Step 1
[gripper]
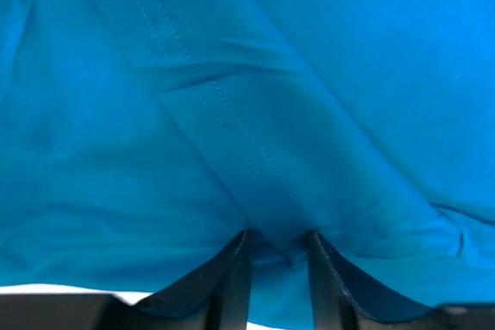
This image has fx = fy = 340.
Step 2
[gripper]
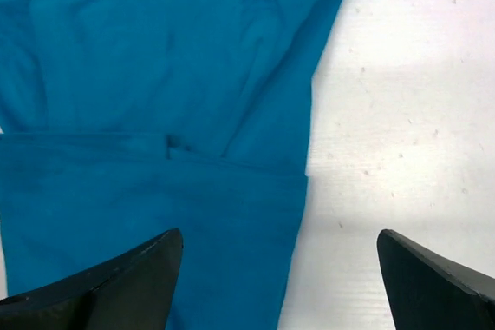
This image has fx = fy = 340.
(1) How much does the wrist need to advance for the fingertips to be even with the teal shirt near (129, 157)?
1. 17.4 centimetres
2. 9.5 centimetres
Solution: 2. 9.5 centimetres
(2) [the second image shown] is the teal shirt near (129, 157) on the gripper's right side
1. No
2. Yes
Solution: 1. No
